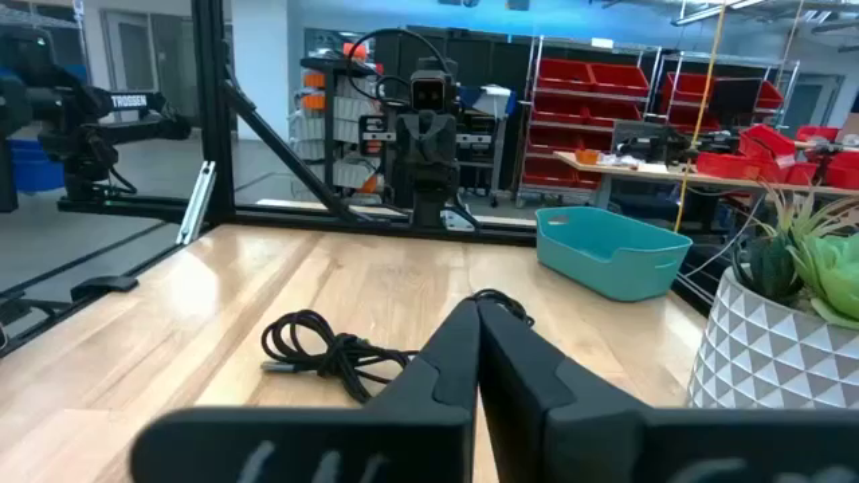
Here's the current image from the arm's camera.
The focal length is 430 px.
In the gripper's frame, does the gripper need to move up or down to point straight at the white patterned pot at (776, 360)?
Go down.

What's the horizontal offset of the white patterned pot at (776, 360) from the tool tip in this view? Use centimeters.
Maybe 21.6 cm right.

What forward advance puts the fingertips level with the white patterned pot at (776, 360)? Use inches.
5.6 in forward.

